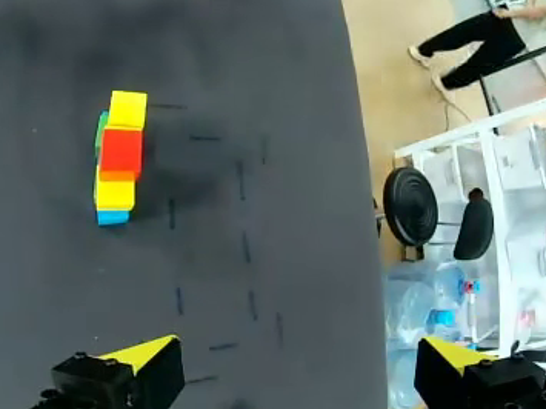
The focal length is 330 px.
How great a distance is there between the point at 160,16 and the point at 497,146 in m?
1.423

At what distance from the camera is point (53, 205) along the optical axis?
0.881 ft

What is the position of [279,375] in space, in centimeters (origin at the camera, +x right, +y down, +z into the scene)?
(0.3, 20.5, 35.2)

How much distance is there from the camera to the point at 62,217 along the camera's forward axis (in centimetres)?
27.2

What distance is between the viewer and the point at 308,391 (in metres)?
0.366

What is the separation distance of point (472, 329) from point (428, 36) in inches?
91.33

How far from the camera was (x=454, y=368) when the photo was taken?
72mm

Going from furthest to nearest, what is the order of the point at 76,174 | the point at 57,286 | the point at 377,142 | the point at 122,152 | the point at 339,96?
the point at 377,142, the point at 339,96, the point at 76,174, the point at 57,286, the point at 122,152

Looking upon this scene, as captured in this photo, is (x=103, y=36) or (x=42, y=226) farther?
(x=103, y=36)

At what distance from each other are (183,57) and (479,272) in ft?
5.108

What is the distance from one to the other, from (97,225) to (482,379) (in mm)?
323

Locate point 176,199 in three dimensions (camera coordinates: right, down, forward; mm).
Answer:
(-103, -7, 335)

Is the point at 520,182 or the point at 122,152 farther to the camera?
the point at 520,182

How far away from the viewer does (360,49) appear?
1.742 metres

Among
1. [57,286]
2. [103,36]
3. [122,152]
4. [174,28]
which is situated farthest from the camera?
[174,28]

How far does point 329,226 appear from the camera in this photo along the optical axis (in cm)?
42.8

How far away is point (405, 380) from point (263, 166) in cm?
100.7

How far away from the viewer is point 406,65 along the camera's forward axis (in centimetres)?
196.9

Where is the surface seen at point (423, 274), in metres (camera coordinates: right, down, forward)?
(0.617, 0.285, 1.215)

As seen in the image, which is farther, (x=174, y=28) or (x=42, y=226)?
(x=174, y=28)

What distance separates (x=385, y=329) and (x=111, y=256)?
0.391m

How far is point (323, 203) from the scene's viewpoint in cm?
43.1

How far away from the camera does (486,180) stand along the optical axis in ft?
4.495
